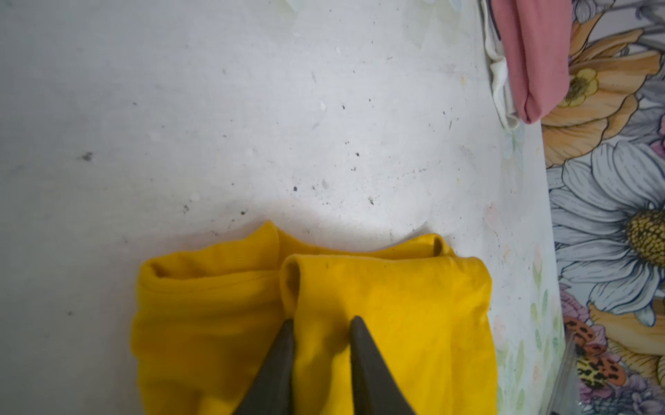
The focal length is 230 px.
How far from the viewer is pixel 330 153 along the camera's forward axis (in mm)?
138

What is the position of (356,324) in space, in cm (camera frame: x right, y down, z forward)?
(1.2, 4.4, 8.7)

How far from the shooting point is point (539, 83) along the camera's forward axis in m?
0.277

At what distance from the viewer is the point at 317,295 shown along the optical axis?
0.090 metres

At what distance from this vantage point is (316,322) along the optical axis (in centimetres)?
8.6

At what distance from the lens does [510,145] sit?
12.86 inches

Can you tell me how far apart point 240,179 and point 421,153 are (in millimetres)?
150

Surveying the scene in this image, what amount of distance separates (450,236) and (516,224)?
0.615ft

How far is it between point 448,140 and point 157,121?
0.228 meters

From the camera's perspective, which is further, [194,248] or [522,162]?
[522,162]

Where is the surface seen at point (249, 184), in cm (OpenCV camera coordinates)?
(-3.5, -0.7, 10.9)

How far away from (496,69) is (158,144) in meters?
0.355

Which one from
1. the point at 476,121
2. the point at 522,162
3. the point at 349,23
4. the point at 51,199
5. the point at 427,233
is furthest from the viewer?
the point at 522,162

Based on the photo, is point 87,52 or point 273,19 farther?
point 273,19

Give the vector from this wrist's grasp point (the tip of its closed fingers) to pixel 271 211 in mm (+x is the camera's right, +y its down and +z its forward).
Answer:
(-25, -45, 21)

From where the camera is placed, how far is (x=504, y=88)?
29.5cm

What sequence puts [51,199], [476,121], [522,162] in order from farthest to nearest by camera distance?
[522,162] > [476,121] > [51,199]

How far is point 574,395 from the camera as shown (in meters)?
0.492

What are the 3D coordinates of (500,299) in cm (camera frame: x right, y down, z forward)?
(21.3, 11.2, 28.1)

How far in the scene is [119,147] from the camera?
0.083m

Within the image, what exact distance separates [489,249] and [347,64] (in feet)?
0.831

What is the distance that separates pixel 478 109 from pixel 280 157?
263 millimetres

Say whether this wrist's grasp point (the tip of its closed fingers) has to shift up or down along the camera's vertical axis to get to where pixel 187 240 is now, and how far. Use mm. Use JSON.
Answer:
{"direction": "up", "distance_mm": 36}

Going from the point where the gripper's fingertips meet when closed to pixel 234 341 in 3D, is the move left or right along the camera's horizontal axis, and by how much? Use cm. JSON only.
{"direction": "left", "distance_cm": 3.3}

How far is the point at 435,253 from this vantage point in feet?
0.618

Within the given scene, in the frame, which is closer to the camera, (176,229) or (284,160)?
(176,229)

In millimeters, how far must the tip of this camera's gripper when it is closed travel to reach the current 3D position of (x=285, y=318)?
16
